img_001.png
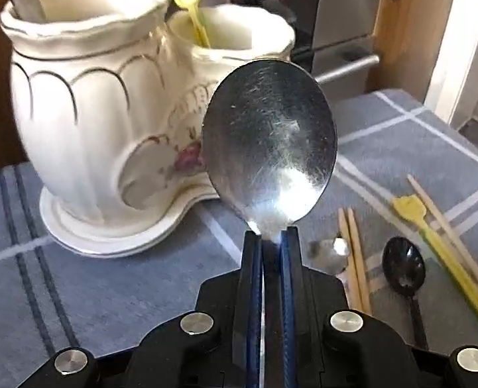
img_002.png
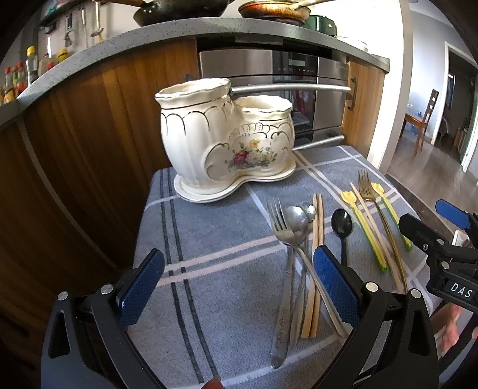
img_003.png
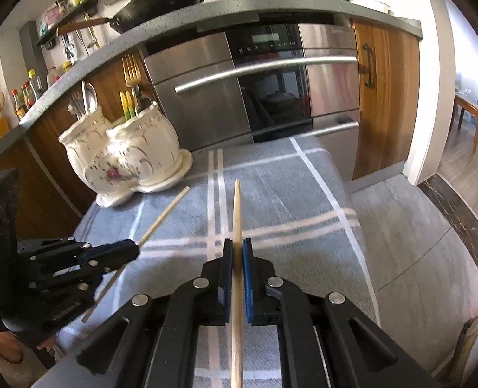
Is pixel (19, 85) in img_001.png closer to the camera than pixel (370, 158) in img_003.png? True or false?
true
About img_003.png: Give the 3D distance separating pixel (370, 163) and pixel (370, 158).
0.025 m
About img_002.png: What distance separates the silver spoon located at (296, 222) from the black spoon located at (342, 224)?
0.061 m
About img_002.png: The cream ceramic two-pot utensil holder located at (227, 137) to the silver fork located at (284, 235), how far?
0.128 m
